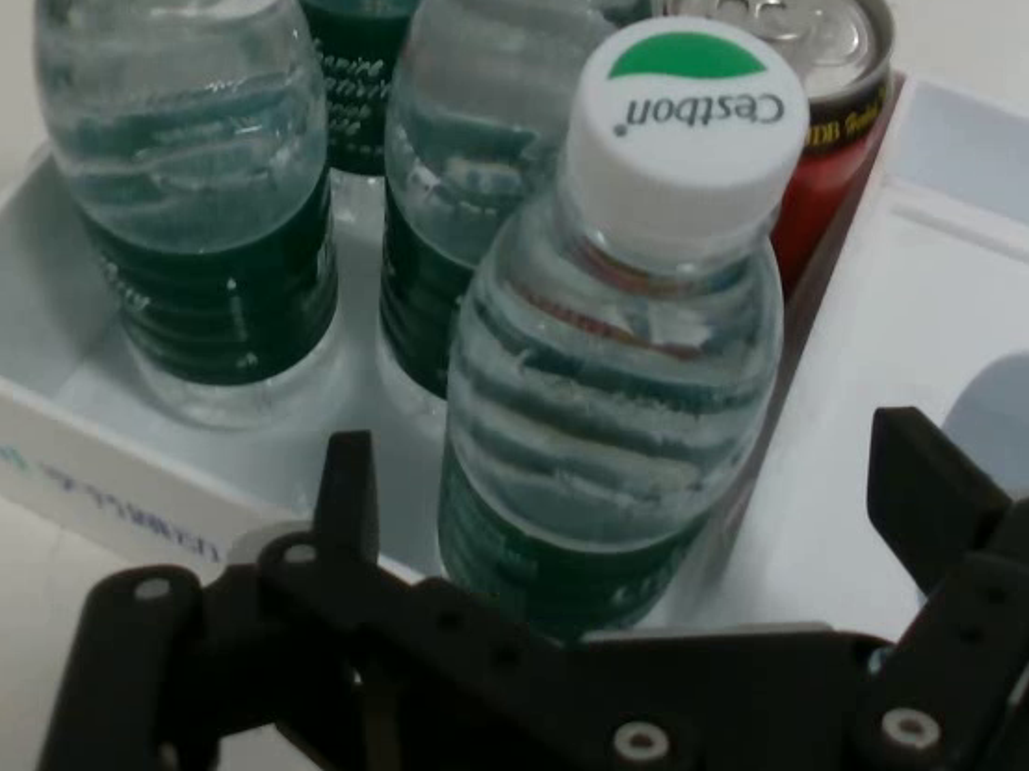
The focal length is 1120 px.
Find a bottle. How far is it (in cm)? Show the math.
Position in the image: (619, 335)
Opposite edges: (488, 255), (769, 395)
Apparent span = √((769 - 488)² + (395 - 255)²) = 314 px
Actual span ≈ 5.6 cm
Distance = focal length · actual span / apparent span = 1120 · 5.6 / 314 = 20.0 cm
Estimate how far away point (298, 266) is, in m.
0.281
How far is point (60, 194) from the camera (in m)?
0.296
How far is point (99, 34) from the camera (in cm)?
21.8
